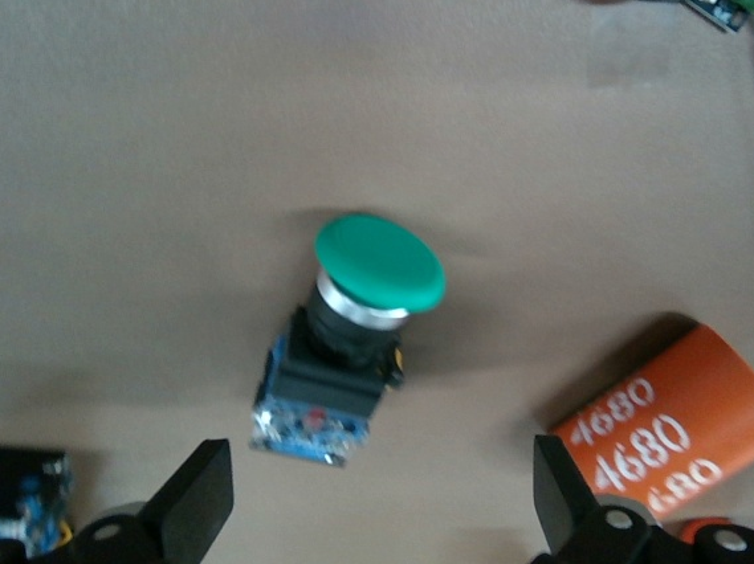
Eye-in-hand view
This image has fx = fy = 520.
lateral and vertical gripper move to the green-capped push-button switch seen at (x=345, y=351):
Left 11 mm; up 35 mm.
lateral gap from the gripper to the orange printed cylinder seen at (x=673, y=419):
Right 96 mm.
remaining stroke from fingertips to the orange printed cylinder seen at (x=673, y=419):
8 mm.
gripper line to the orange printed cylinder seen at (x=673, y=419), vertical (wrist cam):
Up 6 mm.
